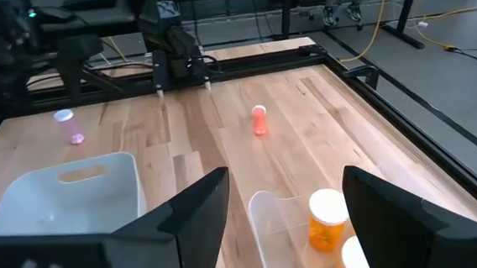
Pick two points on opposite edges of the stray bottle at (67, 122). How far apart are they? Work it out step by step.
True size ≈ 6.6 cm
Edges: (59, 110), (81, 142)
Size in pixels = √((81 − 59)² + (142 − 110)²) = 39 px
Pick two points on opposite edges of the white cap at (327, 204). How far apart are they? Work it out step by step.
True size ≈ 4.3 cm
Edges: (323, 189), (333, 225)
Size in pixels = √((333 − 323)² + (225 − 189)²) = 37 px
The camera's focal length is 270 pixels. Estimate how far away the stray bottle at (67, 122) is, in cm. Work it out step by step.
Depth = focal length × true size ÷ size in pixels = 270 × 6.6 ÷ 39 = 45.7 cm
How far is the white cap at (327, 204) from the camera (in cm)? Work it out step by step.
Depth = focal length × true size ÷ size in pixels = 270 × 4.3 ÷ 37 = 31.4 cm
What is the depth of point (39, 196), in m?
0.340
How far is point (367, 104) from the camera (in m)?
0.576
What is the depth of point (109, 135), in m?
0.503
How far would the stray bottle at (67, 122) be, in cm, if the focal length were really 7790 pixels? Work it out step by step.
Depth = focal length × true size ÷ size in pixels = 7790 × 6.6 ÷ 39 = 1318.3 cm
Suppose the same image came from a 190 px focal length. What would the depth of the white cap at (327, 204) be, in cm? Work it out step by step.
Depth = focal length × true size ÷ size in pixels = 190 × 4.3 ÷ 37 = 22.1 cm
